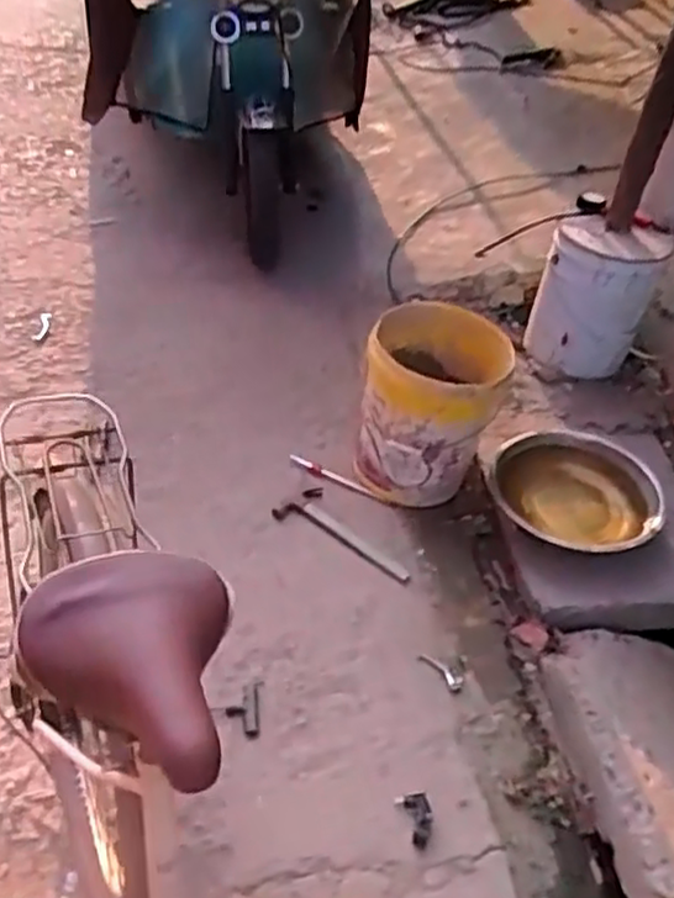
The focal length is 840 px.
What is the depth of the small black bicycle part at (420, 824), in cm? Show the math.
Edges: (403, 794), (427, 846)
Actual size ≈ 9.6 cm
Size in the image = √((427 - 403)² + (846 - 794)²) = 57 px
Depth = focal length · actual size / size in the image = 840 · 9.6 / 57 = 141.5 cm
